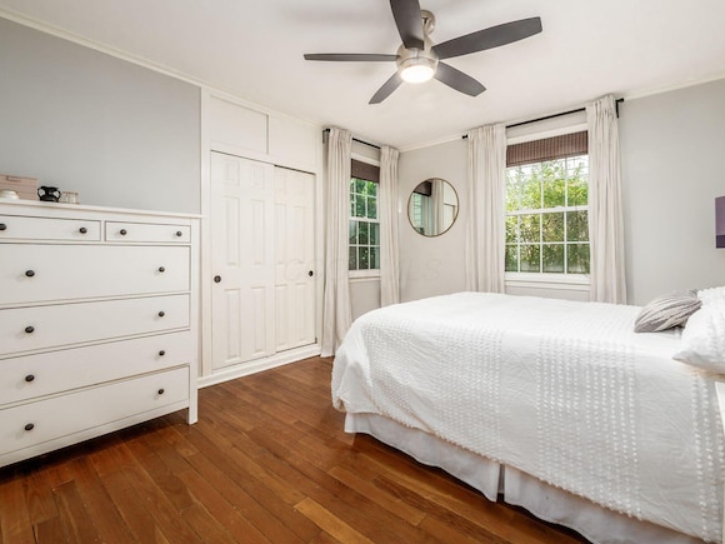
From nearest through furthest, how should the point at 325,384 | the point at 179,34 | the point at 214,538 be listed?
1. the point at 214,538
2. the point at 179,34
3. the point at 325,384

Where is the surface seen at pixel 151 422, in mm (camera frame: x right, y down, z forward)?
(-1400, 996, 2278)

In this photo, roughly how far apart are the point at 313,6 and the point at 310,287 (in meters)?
2.51

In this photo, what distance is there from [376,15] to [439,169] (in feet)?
7.79

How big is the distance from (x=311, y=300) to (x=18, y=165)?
8.22 ft

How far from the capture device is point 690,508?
107 cm

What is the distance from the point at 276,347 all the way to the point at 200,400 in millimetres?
964

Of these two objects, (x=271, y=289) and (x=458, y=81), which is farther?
(x=271, y=289)

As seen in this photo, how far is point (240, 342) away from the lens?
3.16m

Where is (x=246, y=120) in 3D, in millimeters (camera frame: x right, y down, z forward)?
(-1071, -1401, 3151)

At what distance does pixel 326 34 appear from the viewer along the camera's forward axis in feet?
7.20

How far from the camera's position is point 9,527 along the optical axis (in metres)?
1.38

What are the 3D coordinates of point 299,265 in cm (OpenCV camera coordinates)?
(-68, -7, 366)

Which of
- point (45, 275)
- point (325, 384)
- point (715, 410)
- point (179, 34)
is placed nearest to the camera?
point (715, 410)

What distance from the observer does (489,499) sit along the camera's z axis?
1.53m

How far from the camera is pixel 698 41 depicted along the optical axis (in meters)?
2.30

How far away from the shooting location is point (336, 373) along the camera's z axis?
207 centimetres

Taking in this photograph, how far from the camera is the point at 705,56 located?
248 centimetres

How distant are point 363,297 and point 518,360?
114 inches

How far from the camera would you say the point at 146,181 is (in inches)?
101

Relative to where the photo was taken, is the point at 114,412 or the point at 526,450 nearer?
the point at 526,450

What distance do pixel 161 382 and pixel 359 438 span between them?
1264 mm

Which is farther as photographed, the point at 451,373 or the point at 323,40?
the point at 323,40
